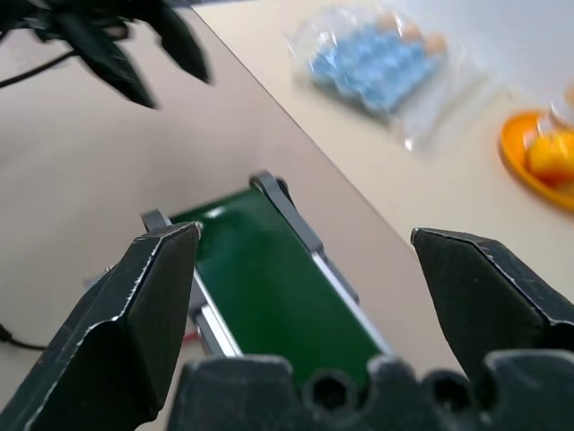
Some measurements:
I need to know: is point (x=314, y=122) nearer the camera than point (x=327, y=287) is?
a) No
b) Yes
a)
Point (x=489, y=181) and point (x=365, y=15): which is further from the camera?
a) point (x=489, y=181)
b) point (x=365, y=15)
b)
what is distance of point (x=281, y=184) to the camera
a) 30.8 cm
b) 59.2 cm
a)
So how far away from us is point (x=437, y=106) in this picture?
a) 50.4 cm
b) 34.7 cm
a)
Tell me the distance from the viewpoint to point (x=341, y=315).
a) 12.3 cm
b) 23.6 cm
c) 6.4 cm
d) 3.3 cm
b)
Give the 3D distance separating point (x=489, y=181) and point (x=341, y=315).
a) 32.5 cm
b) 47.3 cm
a)
